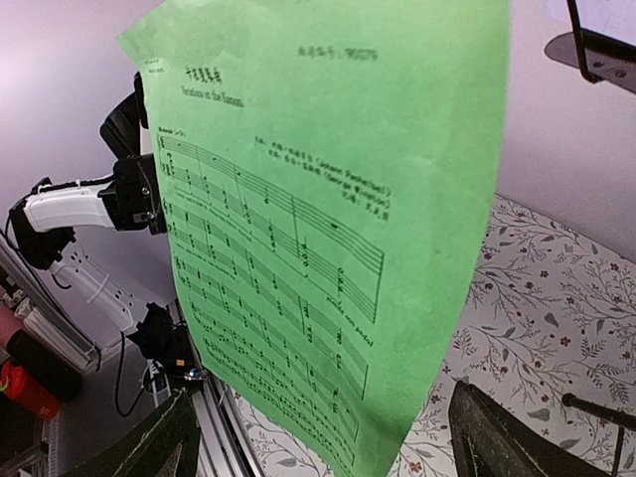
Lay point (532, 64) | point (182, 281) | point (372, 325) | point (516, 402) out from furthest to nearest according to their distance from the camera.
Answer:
point (532, 64)
point (516, 402)
point (182, 281)
point (372, 325)

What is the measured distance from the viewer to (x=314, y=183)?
9.4 cm

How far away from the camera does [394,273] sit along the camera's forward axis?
0.272ft

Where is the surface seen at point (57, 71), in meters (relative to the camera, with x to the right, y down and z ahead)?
(-0.533, -0.335, 0.485)

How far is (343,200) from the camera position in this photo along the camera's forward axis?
0.287 feet

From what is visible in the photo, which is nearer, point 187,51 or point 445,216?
point 445,216

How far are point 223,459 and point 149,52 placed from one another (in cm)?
55.2

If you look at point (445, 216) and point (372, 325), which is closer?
point (445, 216)

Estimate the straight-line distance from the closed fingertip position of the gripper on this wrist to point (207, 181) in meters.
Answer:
0.106

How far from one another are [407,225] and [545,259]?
0.604 m

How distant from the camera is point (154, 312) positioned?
57.1 centimetres

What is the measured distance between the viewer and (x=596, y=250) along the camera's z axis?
0.489m

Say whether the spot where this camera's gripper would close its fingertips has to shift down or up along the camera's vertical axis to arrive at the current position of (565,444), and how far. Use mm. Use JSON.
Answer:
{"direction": "down", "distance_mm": 214}

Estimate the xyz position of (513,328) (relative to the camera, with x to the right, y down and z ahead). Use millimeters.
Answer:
(304, 145, 462)

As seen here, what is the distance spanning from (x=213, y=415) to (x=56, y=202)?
0.433 meters

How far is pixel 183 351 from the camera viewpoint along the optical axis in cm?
62.8

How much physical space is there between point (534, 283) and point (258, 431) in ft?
1.717

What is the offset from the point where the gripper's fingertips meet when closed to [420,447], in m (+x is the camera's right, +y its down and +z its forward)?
(0.133, 0.230, 0.286)

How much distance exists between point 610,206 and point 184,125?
66.5 centimetres

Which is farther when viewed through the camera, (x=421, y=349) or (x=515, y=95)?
(x=515, y=95)

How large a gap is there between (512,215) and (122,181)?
0.703 metres

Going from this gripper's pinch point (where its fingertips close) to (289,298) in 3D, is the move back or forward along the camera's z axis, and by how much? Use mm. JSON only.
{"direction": "forward", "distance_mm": 39}

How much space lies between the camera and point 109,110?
0.580 meters

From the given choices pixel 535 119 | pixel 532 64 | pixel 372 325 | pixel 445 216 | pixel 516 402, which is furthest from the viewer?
pixel 535 119

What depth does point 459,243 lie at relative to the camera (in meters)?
0.066

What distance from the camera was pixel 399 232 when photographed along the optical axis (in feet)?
0.253

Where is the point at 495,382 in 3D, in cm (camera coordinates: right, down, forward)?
(25.0, 20.8, 40.9)
